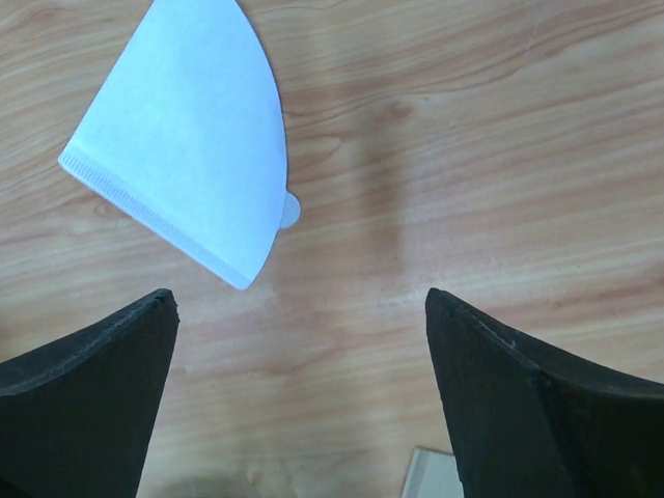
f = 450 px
How far off is the coffee filter at <188, 135> from whoever took this picture? Use cm.
Answer: about 21.1 centimetres
I'm wondering how far the point at <344, 143> is from the coffee filter at <188, 135>. Use cm.
Answer: about 7.6 centimetres
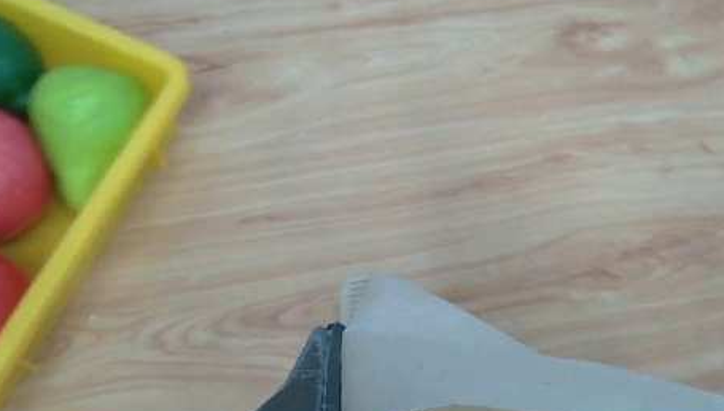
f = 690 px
How far off is the point at <634, 215> from whoever took this picture? Use cm.
Answer: about 48.2 centimetres
I'm wondering how far the point at <229, 257> is from the point at <315, 306>. Use cm.
Answer: about 6.4 centimetres
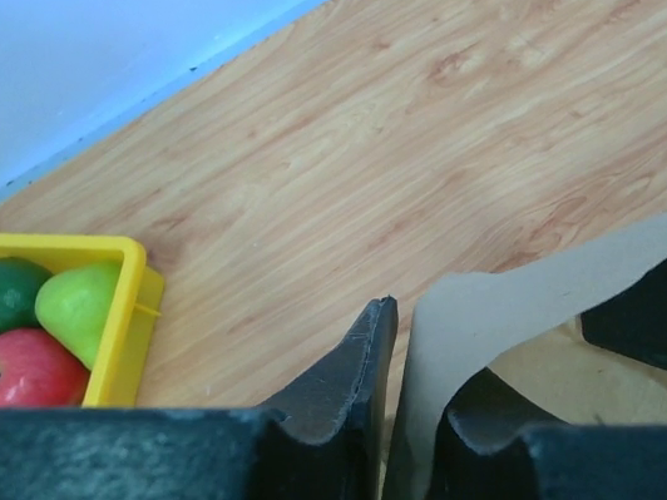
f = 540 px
How far off is the point at <411, 5> from whoever took this picture? Use cm.
Answer: about 52.3 centimetres
I'm wondering how far the point at <650, 167> is from the point at <366, 354>. Use cm.
Answer: about 39.0 centimetres
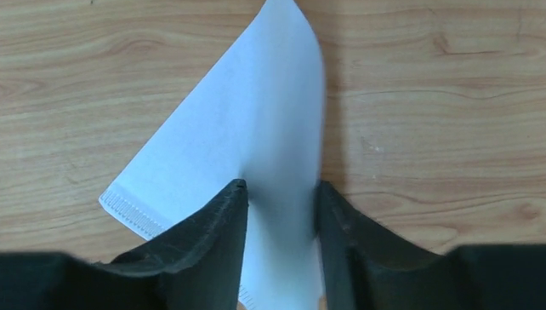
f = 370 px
How far off is the point at <487, 125> from whoever took this picture? Use cm.
Answer: about 14.2 centimetres
I'm wondering how far the point at <417, 226> is from the white paper coffee filter at <251, 129>. Use cm.
Answer: about 8.4 centimetres
